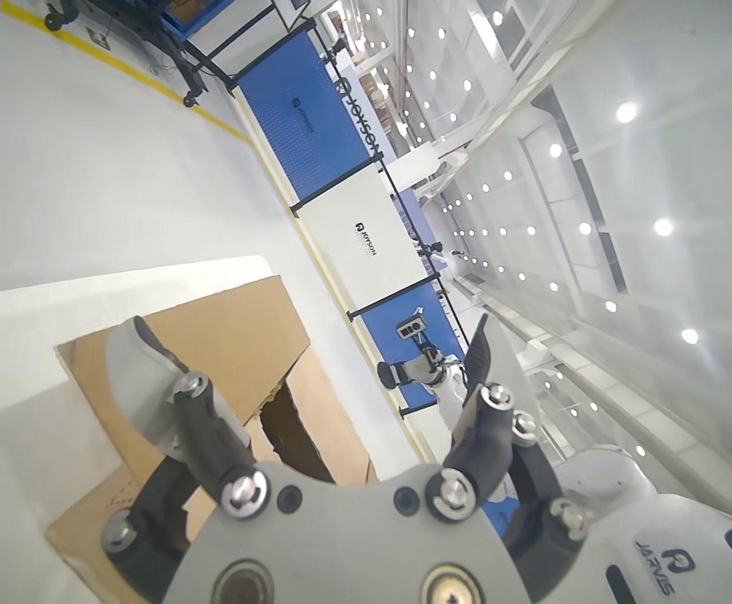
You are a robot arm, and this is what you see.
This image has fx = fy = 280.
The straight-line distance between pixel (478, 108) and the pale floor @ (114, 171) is 626 cm.
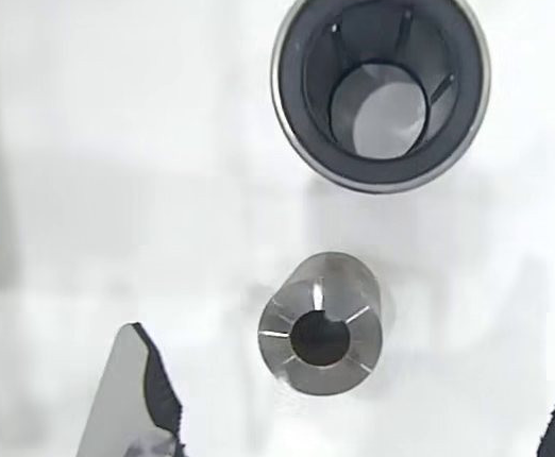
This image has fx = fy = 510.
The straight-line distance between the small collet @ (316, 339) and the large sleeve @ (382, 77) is 10 cm.
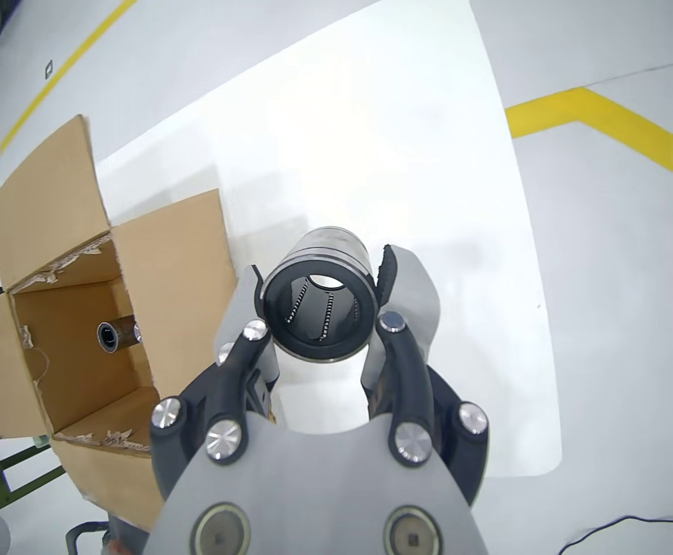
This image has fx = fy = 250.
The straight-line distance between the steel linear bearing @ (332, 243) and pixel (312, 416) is 34 cm.
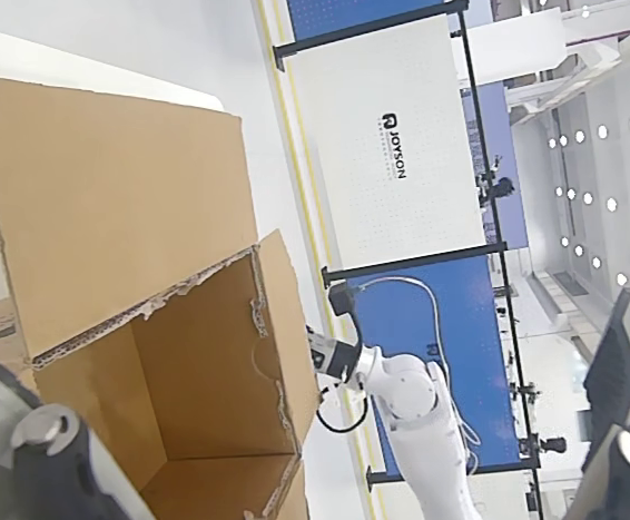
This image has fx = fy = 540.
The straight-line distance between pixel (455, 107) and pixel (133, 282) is 299 cm.
